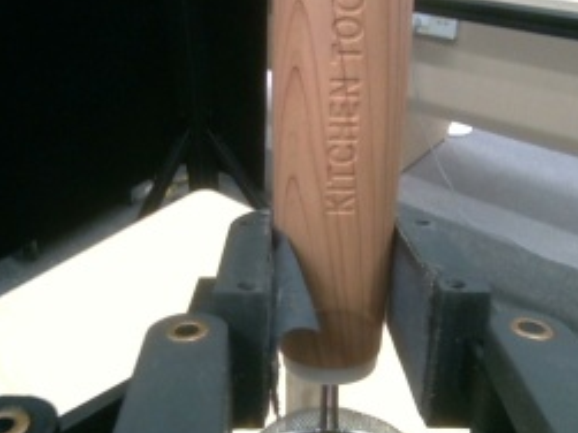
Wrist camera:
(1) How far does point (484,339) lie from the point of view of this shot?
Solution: 0.07 meters.
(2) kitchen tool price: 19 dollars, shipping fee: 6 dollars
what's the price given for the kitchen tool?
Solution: the kitchen tool is priced at 19 dollars.
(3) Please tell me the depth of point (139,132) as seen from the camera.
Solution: 1.49 meters.
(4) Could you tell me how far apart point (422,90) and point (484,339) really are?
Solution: 1.73 meters.
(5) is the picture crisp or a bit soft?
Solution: a bit soft and grainy
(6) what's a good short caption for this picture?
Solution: gripper holding a wood-grain kitchen tool handle
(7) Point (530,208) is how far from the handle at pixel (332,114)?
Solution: 2.05 meters.
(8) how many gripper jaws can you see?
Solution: two
